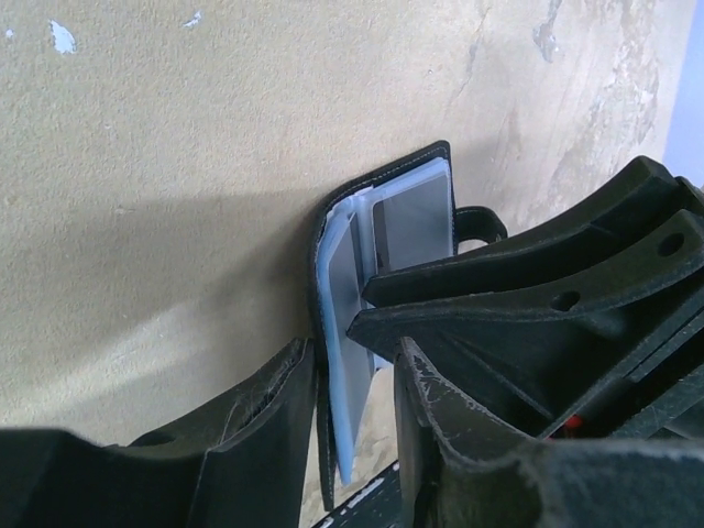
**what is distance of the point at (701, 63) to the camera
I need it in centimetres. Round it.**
52cm from the camera.

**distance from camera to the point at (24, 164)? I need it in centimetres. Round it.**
Its depth is about 13cm.

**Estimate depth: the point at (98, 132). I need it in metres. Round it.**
I'd estimate 0.14m.

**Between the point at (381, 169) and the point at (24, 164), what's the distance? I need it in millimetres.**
They're about 134mm apart.

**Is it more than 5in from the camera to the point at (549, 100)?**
yes

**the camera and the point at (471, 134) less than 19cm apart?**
no

